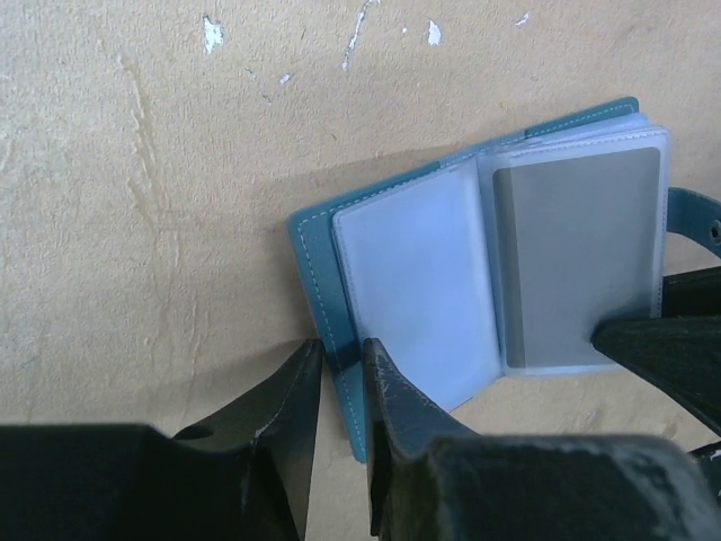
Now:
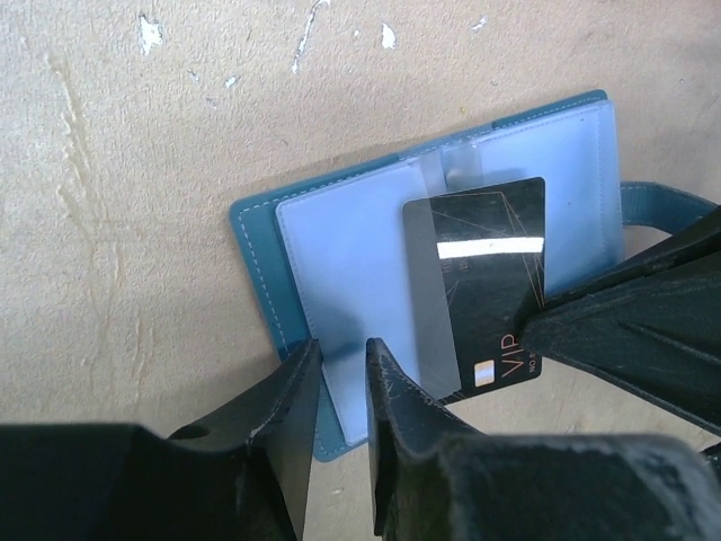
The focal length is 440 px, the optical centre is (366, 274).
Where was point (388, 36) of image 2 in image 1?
[434, 33]
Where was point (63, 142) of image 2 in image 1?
[133, 137]
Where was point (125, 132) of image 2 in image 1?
[187, 127]
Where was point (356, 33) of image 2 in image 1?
[404, 30]
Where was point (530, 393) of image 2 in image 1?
[555, 380]
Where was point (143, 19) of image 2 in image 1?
[206, 20]
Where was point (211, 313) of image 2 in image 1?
[261, 298]
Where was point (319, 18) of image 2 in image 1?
[369, 16]
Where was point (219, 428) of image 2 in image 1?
on the gripper
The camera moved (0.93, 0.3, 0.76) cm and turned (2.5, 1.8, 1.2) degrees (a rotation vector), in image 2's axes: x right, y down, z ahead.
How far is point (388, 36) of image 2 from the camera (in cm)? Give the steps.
Match in image 1: (434, 33)
Lens distortion: small
With the camera's turn undone = (434, 33) rotated by (-2.5, -1.8, -1.2) degrees = (414, 57)
Parallax in x = 414 − 388 = 26 px
Pixels from centre = 414 − 366 = 48 px
Depth = (focal length × move right − pixels from centre × move ahead) / parallax = (440 × 0.93 − 48 × 0.76) / 26 = (409.2 − 36.48) / 26 = 372.72 / 26 = 14.3 cm
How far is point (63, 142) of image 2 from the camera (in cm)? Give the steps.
Match in image 1: (133, 137)
Lens distortion: small
With the camera's turn undone = (133, 137) rotated by (-2.5, -1.8, -1.2) degrees = (115, 161)
Parallax in x = 115 − 63 = 52 px
Pixels from centre = 115 − 366 = -251 px
Depth = (focal length × move right − pixels from centre × move ahead) / parallax = (440 × 0.93 − (-251) × 0.76) / 52 = (409.2 − (-190.76)) / 52 = 599.96 / 52 = 11.5 cm
